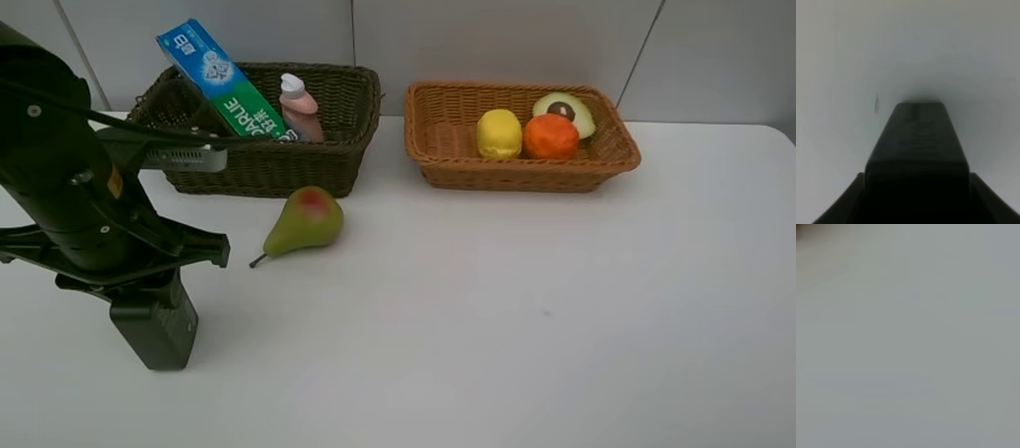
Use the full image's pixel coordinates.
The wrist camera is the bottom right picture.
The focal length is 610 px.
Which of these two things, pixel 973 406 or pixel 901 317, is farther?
pixel 901 317

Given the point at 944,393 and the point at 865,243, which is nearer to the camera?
the point at 944,393

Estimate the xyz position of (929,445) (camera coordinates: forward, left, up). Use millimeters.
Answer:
(412, -14, -71)

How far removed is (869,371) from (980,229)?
174 millimetres

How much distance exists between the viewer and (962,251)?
1.707 ft

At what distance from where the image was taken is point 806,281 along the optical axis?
50.5 centimetres

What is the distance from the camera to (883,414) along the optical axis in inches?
16.80

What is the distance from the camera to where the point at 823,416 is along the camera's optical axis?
0.43 m

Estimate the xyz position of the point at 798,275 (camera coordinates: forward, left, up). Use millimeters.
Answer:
(510, 92, 51)

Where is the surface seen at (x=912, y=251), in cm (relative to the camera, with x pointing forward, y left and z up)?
(52.3, -0.4, 7.3)

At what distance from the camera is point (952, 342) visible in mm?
462

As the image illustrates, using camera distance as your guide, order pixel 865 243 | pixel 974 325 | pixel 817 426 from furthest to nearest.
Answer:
pixel 865 243 > pixel 974 325 > pixel 817 426

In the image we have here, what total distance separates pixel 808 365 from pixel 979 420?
5.09 inches

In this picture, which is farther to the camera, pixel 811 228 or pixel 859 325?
pixel 811 228

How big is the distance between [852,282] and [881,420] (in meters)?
0.13

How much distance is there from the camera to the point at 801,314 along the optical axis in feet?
1.59

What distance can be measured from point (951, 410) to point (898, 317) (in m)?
0.09

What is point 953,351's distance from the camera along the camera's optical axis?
18.00 inches

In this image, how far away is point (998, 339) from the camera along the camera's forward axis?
1.520 feet

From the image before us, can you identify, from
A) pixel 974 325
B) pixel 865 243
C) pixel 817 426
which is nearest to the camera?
pixel 817 426

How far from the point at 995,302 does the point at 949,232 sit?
8.8 centimetres

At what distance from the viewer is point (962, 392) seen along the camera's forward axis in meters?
0.44

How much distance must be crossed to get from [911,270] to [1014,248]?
8.8cm
